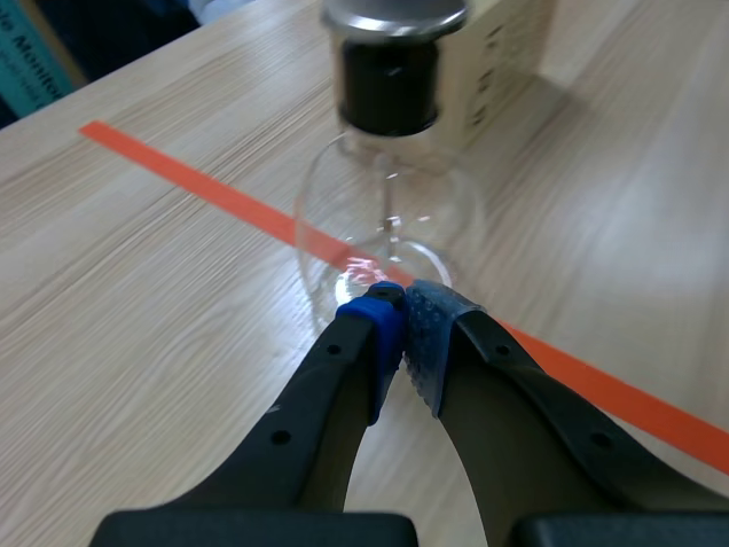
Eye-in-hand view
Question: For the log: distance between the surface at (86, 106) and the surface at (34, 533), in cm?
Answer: Roughly 36.0 centimetres in a straight line.

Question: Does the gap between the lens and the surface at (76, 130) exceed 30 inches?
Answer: no

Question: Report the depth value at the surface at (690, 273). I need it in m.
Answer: Around 0.262 metres.

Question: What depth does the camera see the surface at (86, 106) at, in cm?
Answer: 41.1 centimetres or so.

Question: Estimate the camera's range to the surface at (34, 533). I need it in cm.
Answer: Roughly 19.3 centimetres.

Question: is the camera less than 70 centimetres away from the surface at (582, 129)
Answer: yes

